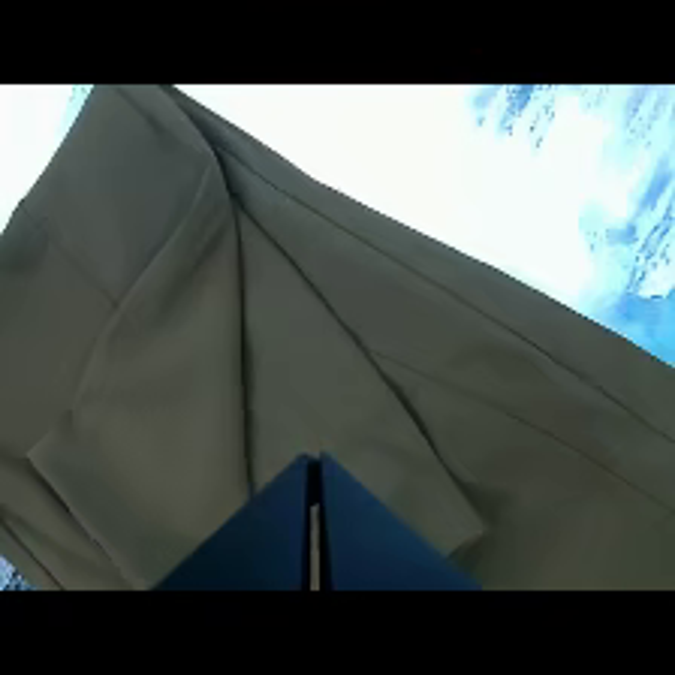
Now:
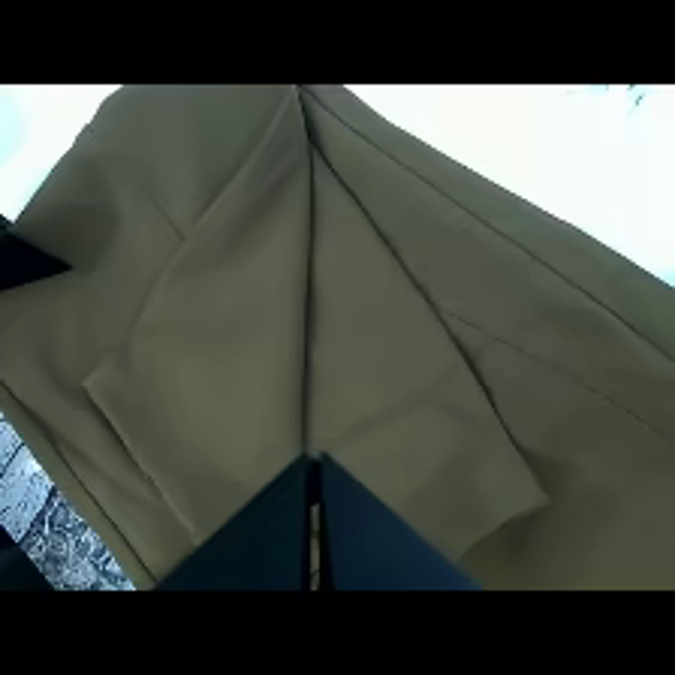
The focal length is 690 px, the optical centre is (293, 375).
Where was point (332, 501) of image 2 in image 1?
on the gripper
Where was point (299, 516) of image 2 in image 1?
on the gripper
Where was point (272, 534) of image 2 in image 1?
on the gripper
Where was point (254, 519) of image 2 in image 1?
on the gripper
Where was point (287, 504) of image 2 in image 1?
on the gripper
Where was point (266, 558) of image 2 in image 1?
on the gripper
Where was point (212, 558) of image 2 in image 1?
on the gripper
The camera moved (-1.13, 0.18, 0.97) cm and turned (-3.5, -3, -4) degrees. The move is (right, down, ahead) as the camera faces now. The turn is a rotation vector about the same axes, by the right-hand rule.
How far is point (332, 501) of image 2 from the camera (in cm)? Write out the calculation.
Same point in image 1: it moves with the camera, so can't triangulate
Depth ~ 16.0 cm
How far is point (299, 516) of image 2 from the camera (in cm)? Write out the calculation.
Same point in image 1: it moves with the camera, so can't triangulate
Depth ~ 15.2 cm
